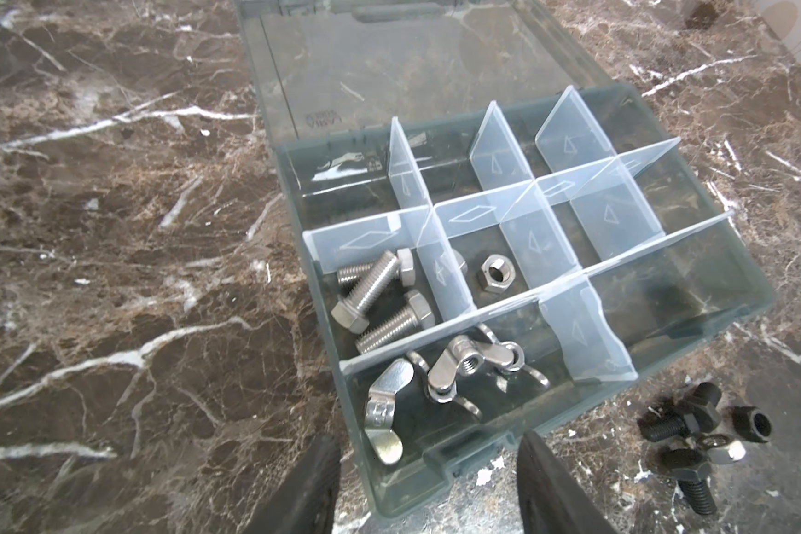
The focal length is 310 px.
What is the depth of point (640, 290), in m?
0.257
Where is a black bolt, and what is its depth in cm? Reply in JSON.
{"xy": [687, 463], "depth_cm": 20.0}
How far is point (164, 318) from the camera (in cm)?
18.7
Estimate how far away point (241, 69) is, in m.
0.259
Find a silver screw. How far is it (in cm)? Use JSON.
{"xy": [349, 311], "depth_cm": 18.3}
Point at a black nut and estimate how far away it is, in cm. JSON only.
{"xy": [751, 422], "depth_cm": 22.4}
